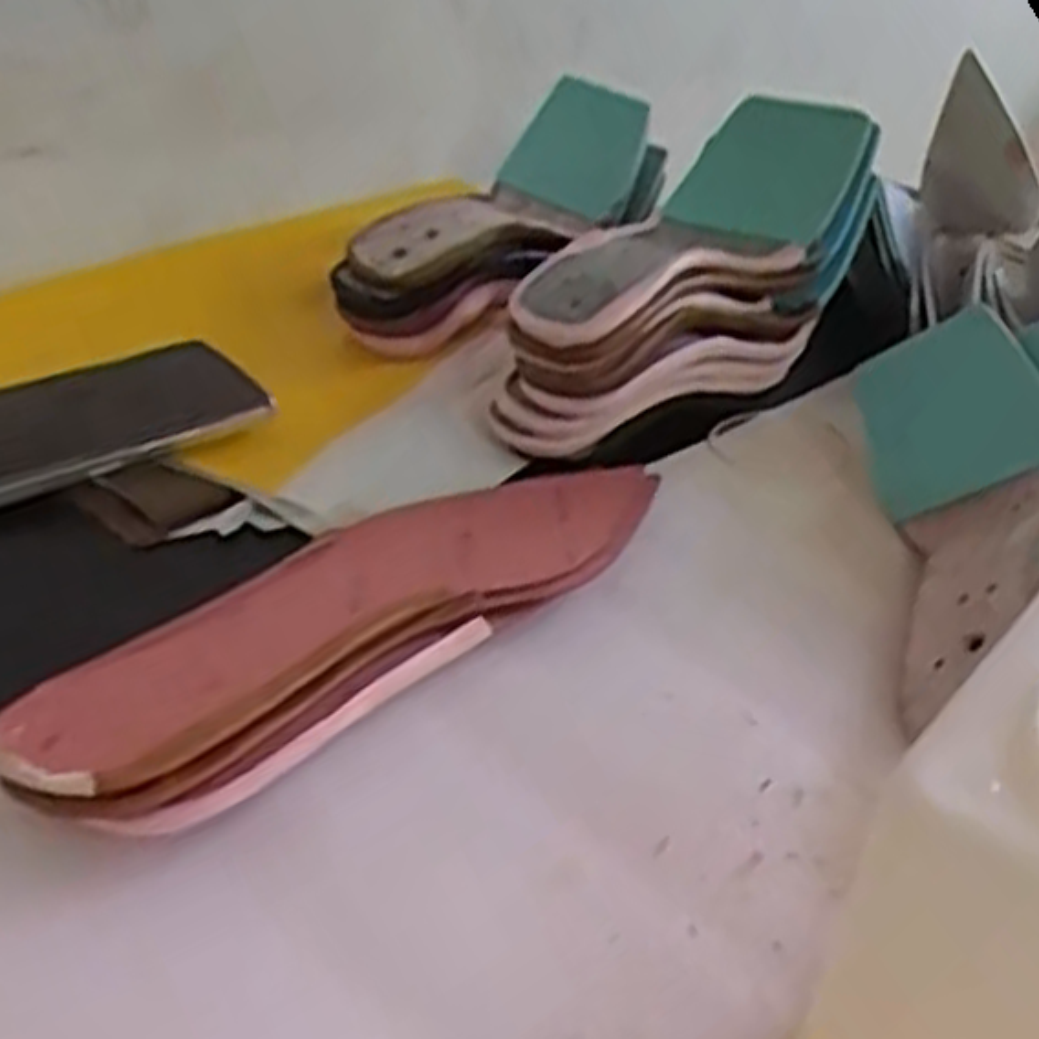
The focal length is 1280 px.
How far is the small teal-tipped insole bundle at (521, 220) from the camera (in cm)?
67.4
